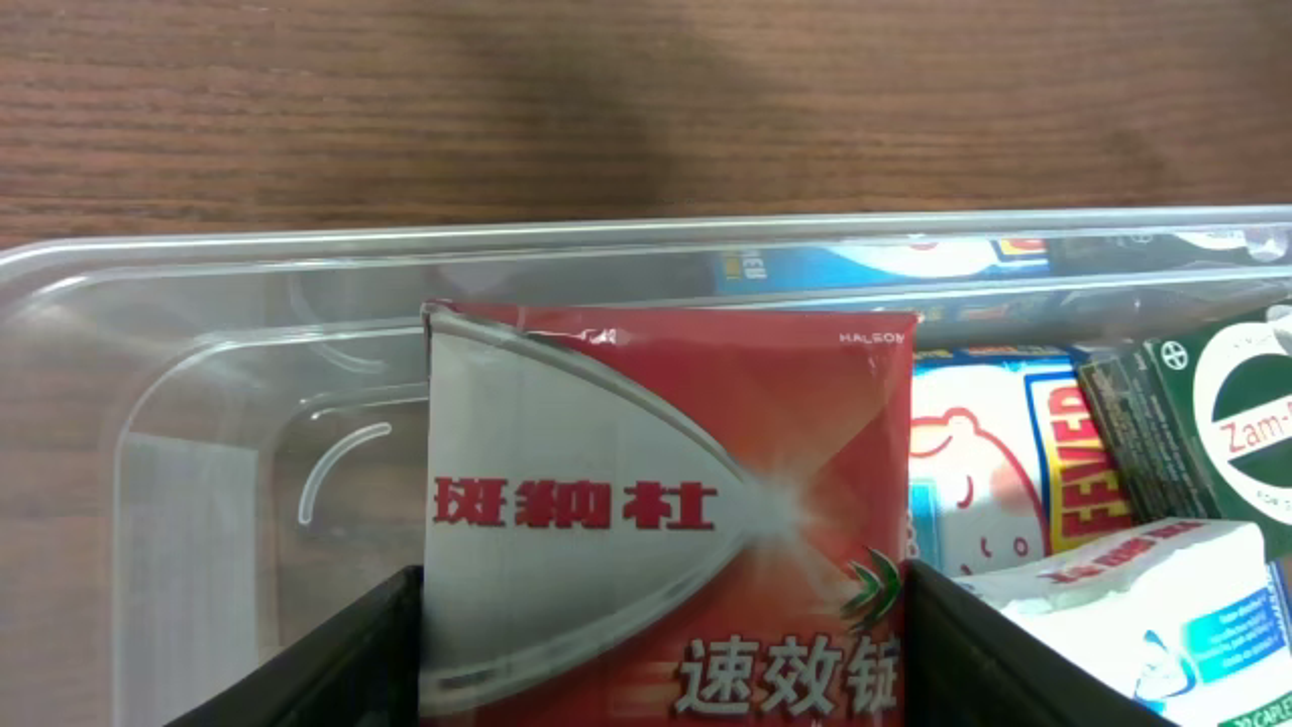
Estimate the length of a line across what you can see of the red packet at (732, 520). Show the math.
Actual size ~ 6.0 cm
Opposite edges: (428, 513), (904, 524)
Size in the image = sqrt((904 - 428)**2 + (524 - 513)**2) = 476 px
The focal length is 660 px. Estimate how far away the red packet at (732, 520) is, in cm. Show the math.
Distance = focal length * actual size / size in the image = 660 * 6.0 / 476 = 8.3 cm
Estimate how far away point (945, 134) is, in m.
0.237
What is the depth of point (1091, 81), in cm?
26.2
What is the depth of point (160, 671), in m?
0.151
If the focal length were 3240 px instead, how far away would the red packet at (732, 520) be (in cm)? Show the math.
Distance = focal length * actual size / size in the image = 3240 * 6.0 / 476 = 40.8 cm
